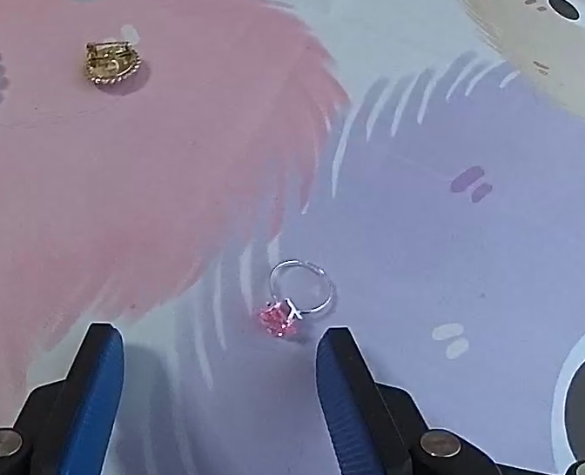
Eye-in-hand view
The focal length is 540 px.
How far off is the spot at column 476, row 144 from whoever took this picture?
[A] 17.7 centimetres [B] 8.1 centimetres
A
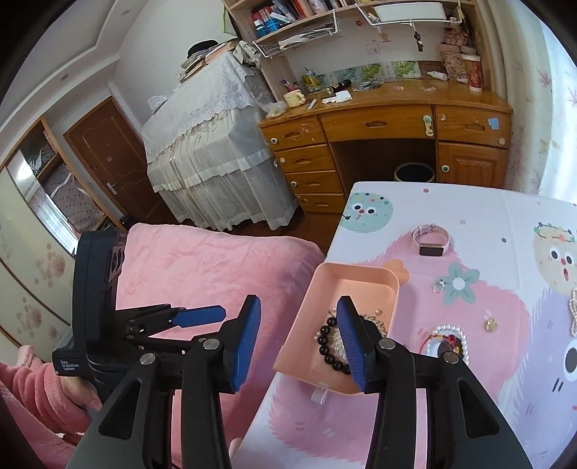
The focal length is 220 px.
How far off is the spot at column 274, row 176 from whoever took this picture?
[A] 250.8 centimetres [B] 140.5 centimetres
B
